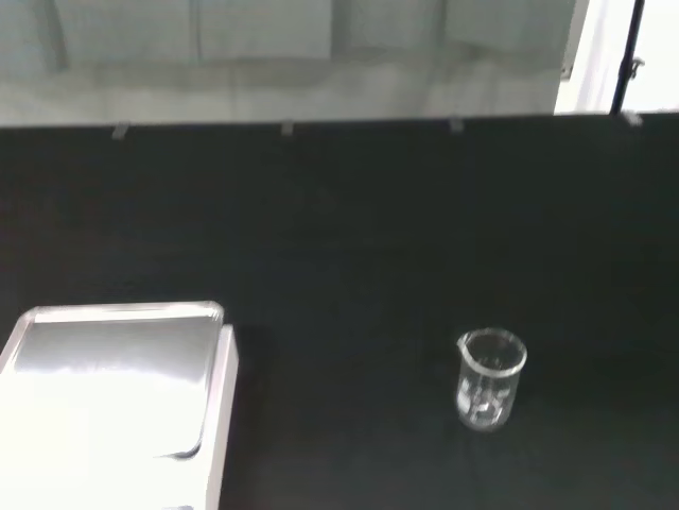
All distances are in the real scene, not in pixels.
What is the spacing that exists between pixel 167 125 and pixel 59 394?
23.36 inches

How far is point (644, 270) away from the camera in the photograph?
77.3 cm

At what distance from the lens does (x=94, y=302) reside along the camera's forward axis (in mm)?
731

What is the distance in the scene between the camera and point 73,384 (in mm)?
562

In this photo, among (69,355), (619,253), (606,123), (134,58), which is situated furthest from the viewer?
(134,58)

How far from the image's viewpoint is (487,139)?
101.6 centimetres

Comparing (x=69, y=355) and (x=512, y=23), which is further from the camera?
(x=512, y=23)

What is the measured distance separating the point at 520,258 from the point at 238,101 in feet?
2.36

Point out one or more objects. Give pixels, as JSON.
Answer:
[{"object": "beaker", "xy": [489, 377]}]

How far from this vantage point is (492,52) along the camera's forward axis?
1.25 meters

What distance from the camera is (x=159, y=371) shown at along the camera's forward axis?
0.57 meters

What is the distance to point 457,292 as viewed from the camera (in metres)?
0.74

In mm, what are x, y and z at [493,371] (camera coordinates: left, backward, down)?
(-128, -550, 98)

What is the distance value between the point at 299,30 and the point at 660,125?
0.64 meters

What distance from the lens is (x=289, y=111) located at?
4.265 feet

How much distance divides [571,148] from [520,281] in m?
0.34

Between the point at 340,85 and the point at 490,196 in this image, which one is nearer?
the point at 490,196

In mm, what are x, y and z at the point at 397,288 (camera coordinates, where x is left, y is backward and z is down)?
(-63, -748, 38)
